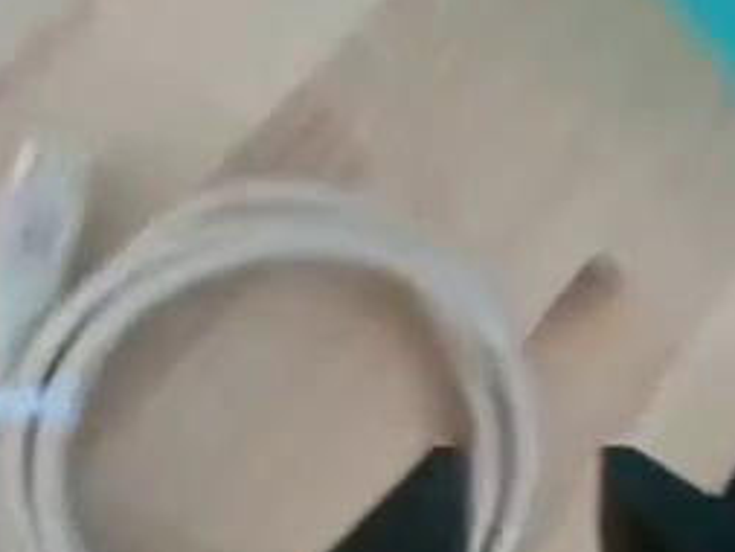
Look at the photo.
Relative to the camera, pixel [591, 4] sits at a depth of 270 millimetres.
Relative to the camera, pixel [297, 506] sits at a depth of 239 millimetres.
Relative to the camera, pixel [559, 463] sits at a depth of 270 millimetres.
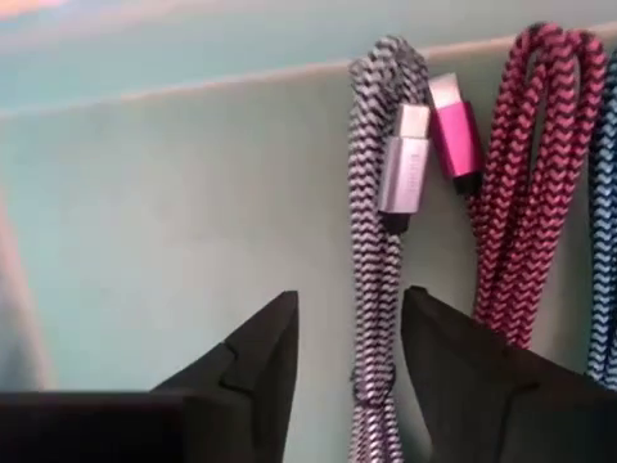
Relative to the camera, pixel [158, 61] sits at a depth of 139 millimetres.
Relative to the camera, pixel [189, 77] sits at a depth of 136 millimetres.
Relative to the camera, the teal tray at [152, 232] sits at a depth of 160 millimetres.
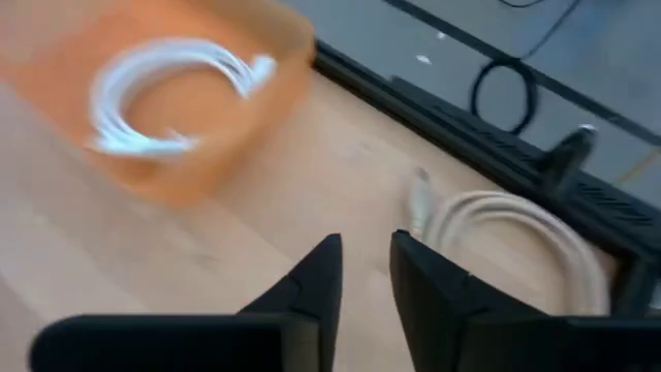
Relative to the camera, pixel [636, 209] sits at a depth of 277 millimetres.
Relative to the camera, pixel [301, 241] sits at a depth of 269 millimetres.
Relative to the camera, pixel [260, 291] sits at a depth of 253 millimetres.
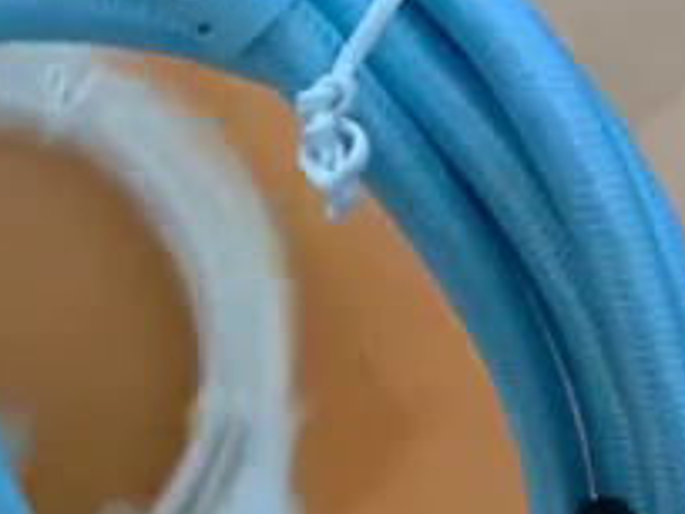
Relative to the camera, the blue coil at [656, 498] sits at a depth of 91 millimetres.
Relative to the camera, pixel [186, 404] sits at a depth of 245 millimetres.
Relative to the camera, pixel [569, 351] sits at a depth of 96 millimetres.
